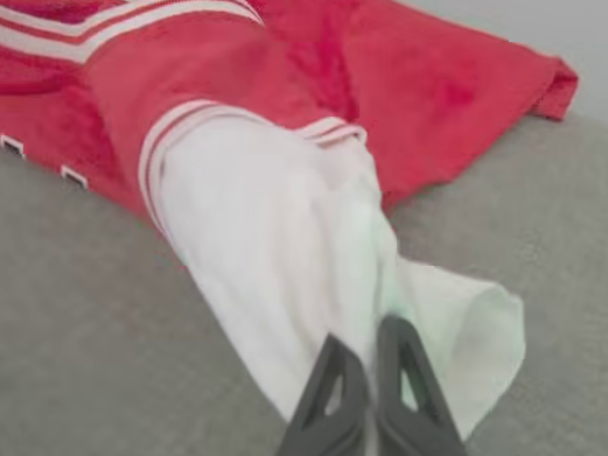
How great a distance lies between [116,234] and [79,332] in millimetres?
46

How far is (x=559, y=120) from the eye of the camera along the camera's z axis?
0.292 metres

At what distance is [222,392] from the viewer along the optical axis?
19.9 cm

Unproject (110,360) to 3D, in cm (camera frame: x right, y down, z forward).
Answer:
(-6.9, 4.8, 21.0)

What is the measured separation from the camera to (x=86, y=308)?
225mm

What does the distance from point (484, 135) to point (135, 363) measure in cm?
17.8

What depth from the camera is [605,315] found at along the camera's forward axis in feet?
0.694

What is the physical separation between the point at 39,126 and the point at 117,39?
0.201 feet

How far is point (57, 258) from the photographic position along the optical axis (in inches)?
9.47

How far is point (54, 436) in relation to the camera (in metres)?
0.195

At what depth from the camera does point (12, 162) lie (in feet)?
0.911

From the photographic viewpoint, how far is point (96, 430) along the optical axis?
194mm

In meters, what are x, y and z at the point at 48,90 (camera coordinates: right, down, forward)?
(-0.108, -0.058, 0.263)

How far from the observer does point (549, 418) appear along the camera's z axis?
0.186 meters

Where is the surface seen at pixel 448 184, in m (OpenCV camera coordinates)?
(0.066, -0.020, 0.259)
